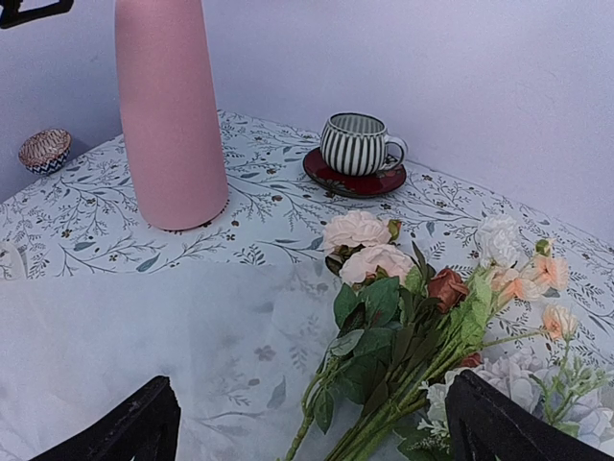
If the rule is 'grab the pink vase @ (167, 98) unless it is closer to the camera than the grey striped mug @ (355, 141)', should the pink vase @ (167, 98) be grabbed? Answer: no
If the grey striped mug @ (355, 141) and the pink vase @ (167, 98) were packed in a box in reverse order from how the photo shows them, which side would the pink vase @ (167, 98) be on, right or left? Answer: right
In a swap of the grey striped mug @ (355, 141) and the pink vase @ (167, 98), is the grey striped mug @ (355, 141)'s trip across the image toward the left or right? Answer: left
